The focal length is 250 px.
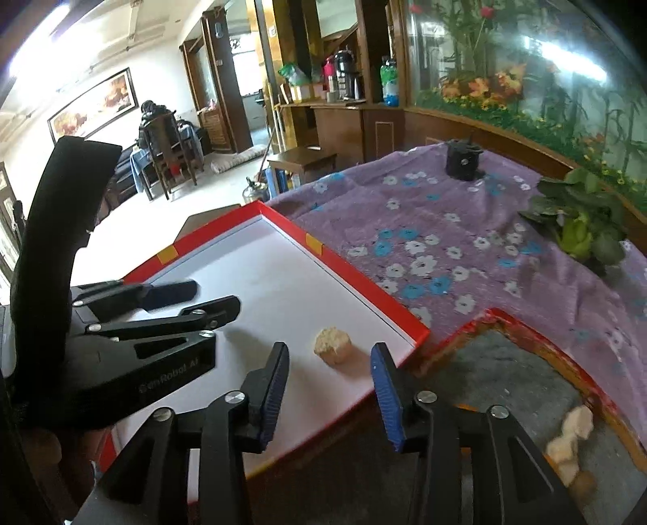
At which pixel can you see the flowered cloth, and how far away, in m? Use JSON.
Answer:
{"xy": [445, 242], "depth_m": 0.250}

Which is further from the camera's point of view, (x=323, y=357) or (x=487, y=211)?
(x=487, y=211)

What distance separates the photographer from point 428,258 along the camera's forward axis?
23.1cm

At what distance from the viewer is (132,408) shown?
6.2cm

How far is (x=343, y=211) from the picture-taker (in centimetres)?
31.0

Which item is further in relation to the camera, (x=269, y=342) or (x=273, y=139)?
(x=273, y=139)

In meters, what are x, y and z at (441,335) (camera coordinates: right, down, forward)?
(0.089, 0.038, 0.176)

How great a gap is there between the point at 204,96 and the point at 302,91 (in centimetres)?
318.1

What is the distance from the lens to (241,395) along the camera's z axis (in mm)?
74

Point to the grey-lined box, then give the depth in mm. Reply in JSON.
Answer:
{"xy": [521, 364], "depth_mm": 140}

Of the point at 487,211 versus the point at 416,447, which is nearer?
the point at 416,447

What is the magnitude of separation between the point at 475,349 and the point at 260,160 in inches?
124.45

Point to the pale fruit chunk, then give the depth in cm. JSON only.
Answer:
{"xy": [332, 346], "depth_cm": 16.5}

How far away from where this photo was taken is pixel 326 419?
14.4 centimetres

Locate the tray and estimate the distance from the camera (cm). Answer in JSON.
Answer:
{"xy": [404, 319], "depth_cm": 16.8}

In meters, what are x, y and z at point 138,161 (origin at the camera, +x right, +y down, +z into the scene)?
(-2.406, -1.620, 2.215)

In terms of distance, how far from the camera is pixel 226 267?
252 millimetres

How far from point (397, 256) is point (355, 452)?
183 millimetres

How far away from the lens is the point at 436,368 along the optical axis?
6.11 inches

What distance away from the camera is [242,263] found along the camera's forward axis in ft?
0.832

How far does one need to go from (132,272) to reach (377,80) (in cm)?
153.8
